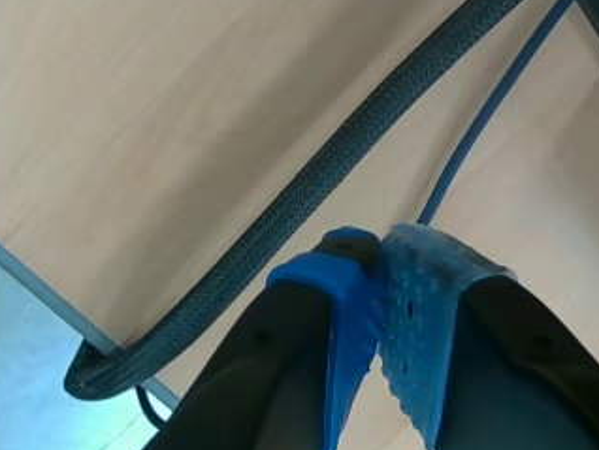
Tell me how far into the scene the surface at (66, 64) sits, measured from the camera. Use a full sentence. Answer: From where the picture was taken, the surface at (66, 64) is about 274 mm away.
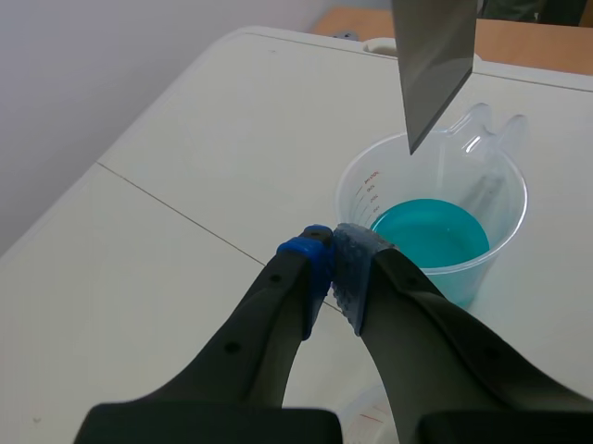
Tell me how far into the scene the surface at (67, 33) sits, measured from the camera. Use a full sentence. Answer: From where the picture was taken, the surface at (67, 33) is about 486 mm away.
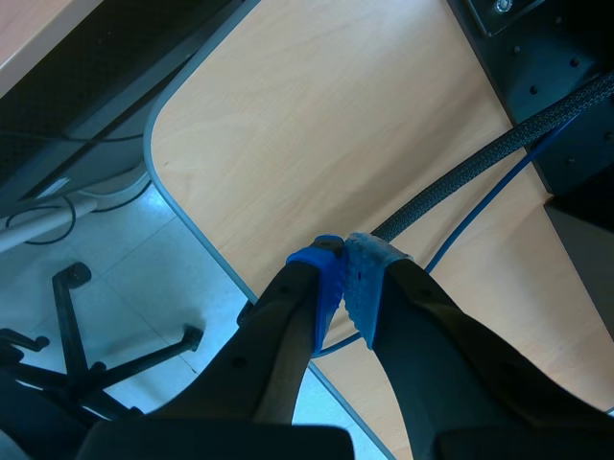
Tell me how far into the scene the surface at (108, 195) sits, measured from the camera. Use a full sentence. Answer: From where the picture was taken, the surface at (108, 195) is about 969 mm away.
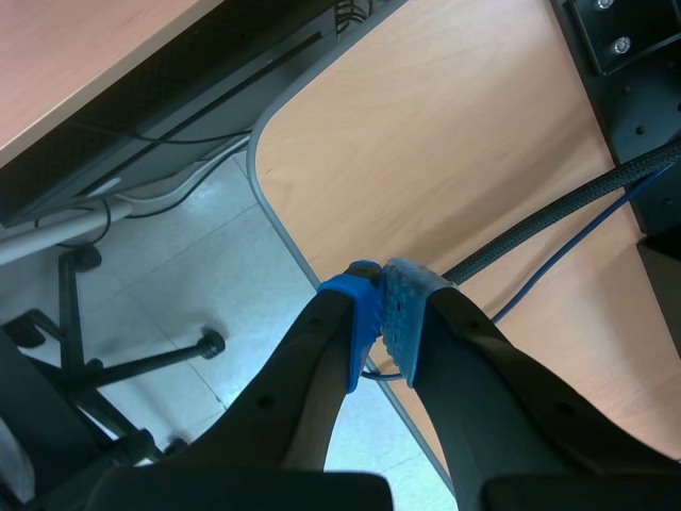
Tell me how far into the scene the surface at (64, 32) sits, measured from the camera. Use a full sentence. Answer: From where the picture was taken, the surface at (64, 32) is about 298 mm away.
